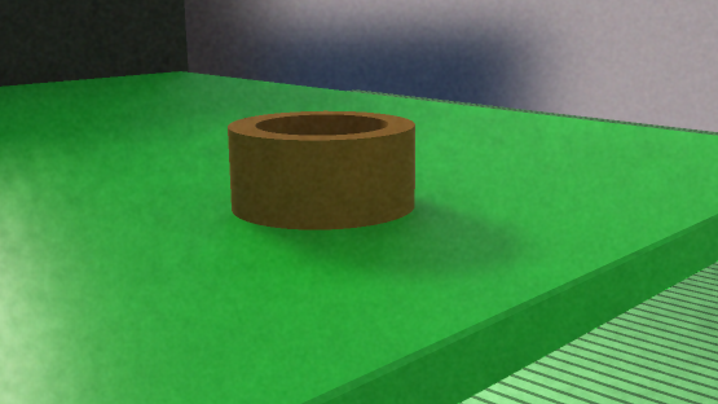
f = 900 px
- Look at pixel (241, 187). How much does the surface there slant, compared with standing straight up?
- 0 deg
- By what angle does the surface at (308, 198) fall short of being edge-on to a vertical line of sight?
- 0 deg
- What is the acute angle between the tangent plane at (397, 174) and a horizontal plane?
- 90 deg
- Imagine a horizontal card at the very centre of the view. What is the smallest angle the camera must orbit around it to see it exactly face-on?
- 76 deg
